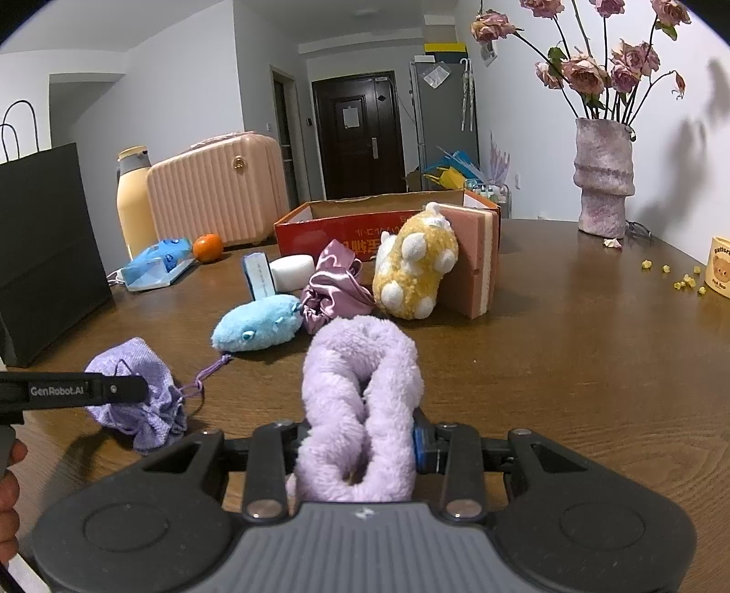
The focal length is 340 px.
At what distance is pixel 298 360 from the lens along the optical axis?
0.931 ft

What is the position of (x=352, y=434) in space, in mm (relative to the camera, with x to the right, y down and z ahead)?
(-4, 31, 99)

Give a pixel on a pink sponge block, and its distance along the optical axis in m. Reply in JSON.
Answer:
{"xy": [474, 264], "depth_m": 0.290}

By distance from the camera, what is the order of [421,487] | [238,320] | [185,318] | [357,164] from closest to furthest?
[421,487]
[238,320]
[185,318]
[357,164]

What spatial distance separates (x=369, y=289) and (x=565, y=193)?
1186 mm

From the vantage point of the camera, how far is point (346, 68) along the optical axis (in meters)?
3.769

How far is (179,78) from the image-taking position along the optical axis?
213.2cm

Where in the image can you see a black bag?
[45,246]

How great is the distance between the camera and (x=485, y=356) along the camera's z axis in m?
0.260

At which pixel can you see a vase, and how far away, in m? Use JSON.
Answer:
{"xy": [602, 178], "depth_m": 0.483}

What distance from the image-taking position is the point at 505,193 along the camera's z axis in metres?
1.919

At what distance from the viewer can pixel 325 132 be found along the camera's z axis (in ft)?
14.210

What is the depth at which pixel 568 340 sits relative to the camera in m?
0.264

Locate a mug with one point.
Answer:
(718, 273)

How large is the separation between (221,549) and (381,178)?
5.084 m

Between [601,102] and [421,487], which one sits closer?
[421,487]

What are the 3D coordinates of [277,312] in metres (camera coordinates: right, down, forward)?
(-0.076, -0.014, 0.285)

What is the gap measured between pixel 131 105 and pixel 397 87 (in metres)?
3.440

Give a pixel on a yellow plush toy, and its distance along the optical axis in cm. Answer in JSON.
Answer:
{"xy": [415, 269], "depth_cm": 28.2}

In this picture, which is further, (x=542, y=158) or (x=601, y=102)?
(x=542, y=158)

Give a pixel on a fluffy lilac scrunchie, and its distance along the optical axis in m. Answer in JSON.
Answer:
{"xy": [360, 401], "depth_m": 0.113}

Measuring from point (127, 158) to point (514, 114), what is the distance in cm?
192.2

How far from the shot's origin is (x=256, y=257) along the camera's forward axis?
1.093ft
